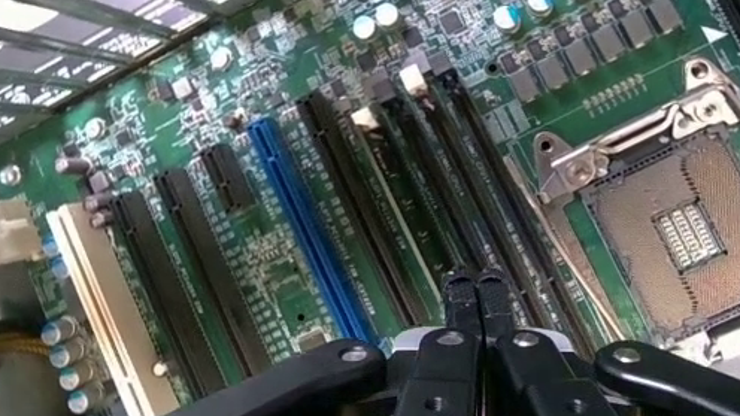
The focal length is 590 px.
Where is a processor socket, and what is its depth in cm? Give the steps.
Location: (684, 228)
Endpoints: (651, 157), (730, 316)
Size in the image = √((730 − 651)² + (316 − 157)²) = 178 px
Actual size ≈ 5.7 cm
Distance from the camera = focal length × actual size ÷ size in the image = 590 × 5.7 ÷ 178 = 18.9 cm
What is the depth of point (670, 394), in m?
0.09
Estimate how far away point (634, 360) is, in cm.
10.2
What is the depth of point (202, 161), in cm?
22.0
